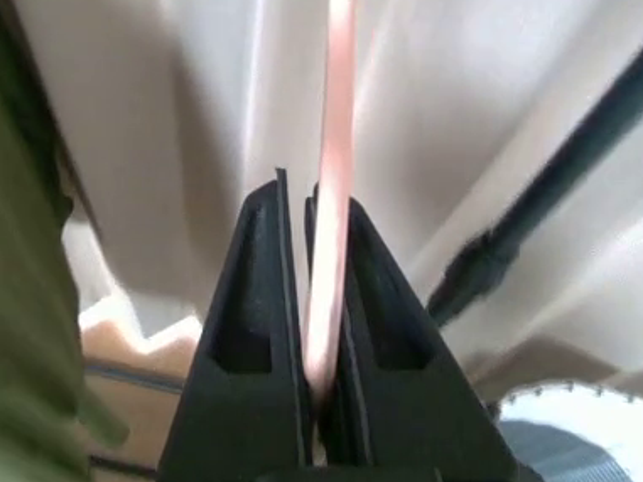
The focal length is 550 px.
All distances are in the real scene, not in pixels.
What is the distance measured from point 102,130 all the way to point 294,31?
0.842ft

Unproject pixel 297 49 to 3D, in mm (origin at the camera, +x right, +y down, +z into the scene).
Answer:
(-21, -164, 467)

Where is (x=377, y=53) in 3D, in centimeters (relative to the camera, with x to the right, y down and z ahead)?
(4.9, -16.8, 49.7)

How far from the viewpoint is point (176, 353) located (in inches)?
44.57

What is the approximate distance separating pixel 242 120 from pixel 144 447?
769 millimetres

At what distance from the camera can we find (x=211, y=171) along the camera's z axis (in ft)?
2.07

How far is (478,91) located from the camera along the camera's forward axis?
0.52 m

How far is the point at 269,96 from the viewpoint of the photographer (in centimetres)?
52.0

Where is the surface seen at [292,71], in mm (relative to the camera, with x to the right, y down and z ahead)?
(-26, -152, 490)

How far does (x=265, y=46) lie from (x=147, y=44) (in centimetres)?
10.9

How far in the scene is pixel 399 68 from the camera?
20.07 inches

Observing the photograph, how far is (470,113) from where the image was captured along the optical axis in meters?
0.54

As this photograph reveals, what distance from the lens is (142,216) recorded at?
73.3 cm

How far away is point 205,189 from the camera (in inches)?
26.31

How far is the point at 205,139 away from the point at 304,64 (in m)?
0.16

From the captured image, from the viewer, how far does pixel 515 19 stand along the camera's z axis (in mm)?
455
